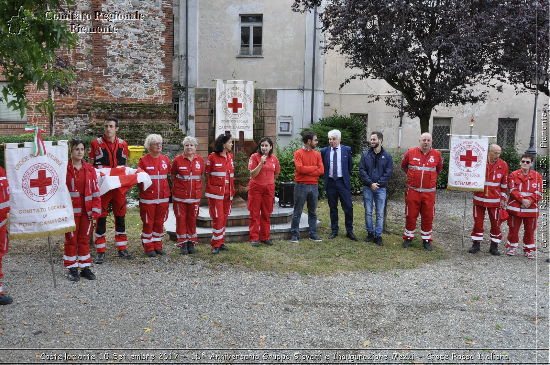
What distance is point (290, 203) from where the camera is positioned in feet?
30.3

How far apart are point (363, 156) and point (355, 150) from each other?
806cm

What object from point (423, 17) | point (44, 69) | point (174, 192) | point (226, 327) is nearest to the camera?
point (226, 327)

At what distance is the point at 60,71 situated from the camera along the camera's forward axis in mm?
5586

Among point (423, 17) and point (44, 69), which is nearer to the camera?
point (44, 69)

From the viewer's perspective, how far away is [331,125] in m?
16.6

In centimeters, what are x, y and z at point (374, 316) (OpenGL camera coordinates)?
(112, -152, -486)

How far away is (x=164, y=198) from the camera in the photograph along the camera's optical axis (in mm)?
6613

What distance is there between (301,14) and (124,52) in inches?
332

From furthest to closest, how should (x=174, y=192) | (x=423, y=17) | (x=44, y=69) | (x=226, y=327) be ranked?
1. (x=423, y=17)
2. (x=174, y=192)
3. (x=44, y=69)
4. (x=226, y=327)

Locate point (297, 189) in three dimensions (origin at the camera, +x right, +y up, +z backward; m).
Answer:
(0.41, -0.12, -7.87)

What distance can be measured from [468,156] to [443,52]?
5.93 metres

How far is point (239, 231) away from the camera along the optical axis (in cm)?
770

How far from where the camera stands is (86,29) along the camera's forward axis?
14227 millimetres

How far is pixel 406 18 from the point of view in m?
12.1

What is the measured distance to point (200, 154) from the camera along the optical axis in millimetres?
8500

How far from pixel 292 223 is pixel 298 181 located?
2.61 feet

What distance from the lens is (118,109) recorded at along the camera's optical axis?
45.4ft

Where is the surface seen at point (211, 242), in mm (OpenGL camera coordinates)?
(-1028, -981, -6957)

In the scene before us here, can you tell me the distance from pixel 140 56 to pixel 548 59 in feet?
41.3

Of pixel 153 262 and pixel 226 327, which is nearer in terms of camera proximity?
pixel 226 327

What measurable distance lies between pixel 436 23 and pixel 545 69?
3710 millimetres

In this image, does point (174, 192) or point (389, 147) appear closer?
point (174, 192)
